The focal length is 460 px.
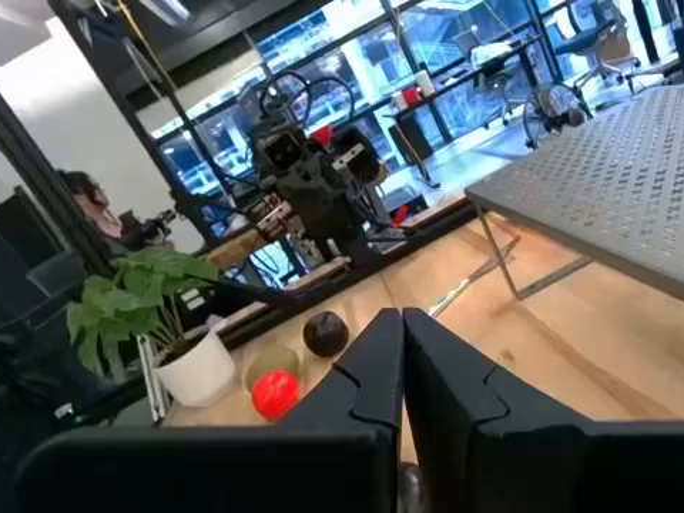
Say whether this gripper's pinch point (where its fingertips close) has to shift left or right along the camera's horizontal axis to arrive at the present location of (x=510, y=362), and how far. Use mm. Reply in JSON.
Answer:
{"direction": "right", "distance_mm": 135}

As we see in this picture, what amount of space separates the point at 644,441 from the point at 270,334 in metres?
0.768

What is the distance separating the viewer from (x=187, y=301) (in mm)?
670

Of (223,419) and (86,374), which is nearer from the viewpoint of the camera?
(223,419)

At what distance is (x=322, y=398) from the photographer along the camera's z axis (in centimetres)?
6.6

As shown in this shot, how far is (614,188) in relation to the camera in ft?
0.964

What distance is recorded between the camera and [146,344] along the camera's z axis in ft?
2.150

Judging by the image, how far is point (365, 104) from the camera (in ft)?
11.643

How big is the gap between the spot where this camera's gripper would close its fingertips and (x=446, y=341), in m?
0.023

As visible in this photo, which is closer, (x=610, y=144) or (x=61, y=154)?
(x=610, y=144)

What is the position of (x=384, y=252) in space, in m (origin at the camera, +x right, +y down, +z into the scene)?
(0.071, -0.006, 0.772)

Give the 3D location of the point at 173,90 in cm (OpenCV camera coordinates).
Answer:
(-119.4, -118.0, 335.4)

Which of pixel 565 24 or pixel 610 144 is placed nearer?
pixel 610 144

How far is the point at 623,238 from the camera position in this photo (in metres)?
0.237

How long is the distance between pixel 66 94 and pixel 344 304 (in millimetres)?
3336

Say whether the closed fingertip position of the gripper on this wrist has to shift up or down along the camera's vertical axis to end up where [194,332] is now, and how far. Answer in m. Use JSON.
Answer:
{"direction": "down", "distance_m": 0.091}

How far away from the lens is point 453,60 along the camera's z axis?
3512 mm

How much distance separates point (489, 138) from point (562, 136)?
3420mm

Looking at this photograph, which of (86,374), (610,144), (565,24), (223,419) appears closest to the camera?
(610,144)

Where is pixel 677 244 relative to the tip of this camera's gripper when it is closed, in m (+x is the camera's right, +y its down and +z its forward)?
(0.142, -0.024, 0.101)

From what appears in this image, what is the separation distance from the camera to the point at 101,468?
0.036 m

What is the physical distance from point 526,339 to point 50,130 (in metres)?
3.679

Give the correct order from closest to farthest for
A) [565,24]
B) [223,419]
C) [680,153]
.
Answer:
[680,153] → [223,419] → [565,24]

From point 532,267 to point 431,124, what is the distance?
327.6cm

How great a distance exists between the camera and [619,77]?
3.436 meters

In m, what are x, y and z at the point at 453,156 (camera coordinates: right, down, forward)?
(0.891, -0.798, 3.651)

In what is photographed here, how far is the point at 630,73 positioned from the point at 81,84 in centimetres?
397.9
